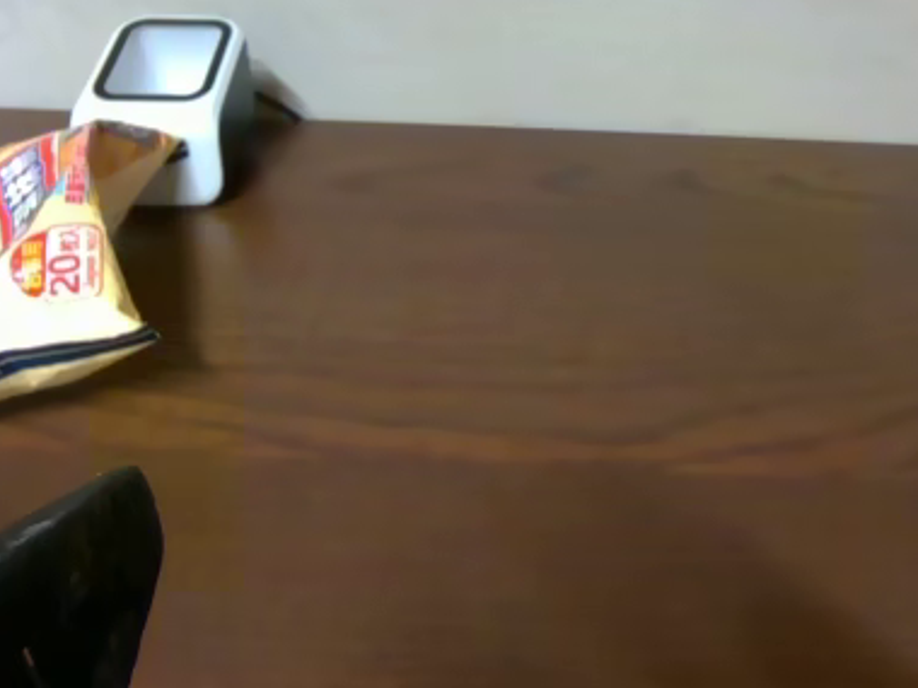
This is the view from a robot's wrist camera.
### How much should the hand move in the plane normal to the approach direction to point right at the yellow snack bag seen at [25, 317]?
20.5 cm left, then 7.9 cm down.

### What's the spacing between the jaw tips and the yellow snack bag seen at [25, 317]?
29.2 cm.

